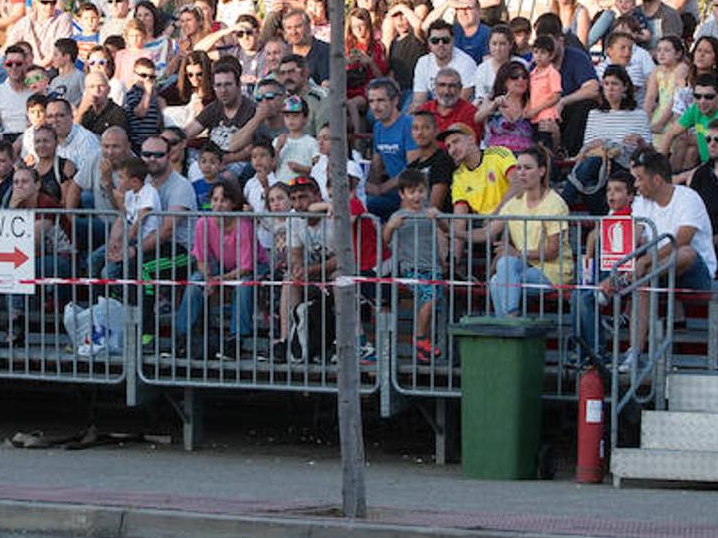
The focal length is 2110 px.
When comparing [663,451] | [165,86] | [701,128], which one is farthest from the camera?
[165,86]

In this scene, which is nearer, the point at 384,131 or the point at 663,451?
the point at 663,451

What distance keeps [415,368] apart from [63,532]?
11.1ft

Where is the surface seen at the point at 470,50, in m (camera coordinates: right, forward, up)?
(0.95, 18.23, 1.87)

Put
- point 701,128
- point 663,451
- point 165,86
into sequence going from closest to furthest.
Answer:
point 663,451, point 701,128, point 165,86

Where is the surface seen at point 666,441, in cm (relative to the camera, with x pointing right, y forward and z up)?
(191, 1338, -108)

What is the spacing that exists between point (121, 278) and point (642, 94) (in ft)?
15.0

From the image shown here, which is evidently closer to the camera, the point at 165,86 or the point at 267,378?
the point at 267,378

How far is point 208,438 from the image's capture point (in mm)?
15854

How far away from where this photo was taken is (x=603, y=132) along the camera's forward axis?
16.1 meters

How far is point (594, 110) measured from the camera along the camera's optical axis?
1634cm

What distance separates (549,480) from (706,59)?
4.23 metres

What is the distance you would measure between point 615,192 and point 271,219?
7.62 feet

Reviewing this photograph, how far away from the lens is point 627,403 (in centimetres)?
1368

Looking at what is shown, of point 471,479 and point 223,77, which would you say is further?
point 223,77

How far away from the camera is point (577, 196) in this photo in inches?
605

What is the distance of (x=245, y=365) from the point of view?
47.8 feet

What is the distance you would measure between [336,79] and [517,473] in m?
3.26

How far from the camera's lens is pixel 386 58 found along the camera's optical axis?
18.3m

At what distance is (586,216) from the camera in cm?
1352

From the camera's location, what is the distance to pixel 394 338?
14147mm

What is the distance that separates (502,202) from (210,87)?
3.94m

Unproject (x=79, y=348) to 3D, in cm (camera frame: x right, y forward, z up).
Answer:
(-199, 1499, -57)
